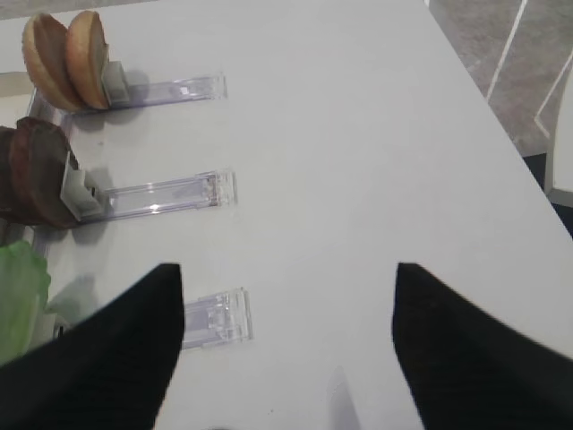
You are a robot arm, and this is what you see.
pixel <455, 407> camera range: 8.3 cm
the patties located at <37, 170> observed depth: 33.5 cm
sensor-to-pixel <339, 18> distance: 56.7 cm
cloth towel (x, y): not in frame
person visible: no
